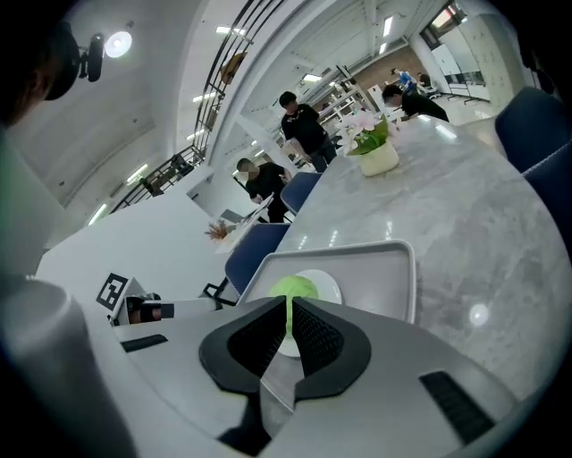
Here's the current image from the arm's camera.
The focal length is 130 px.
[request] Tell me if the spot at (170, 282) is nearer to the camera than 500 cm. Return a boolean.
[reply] true
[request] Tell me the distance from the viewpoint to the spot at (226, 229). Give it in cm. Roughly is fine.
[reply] roughly 119 cm
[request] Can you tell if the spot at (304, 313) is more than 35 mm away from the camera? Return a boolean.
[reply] true
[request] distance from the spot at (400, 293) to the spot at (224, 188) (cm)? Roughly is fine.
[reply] roughly 553 cm
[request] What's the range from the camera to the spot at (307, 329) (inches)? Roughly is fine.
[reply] roughly 3 in
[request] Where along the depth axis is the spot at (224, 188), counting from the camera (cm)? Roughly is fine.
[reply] roughly 473 cm
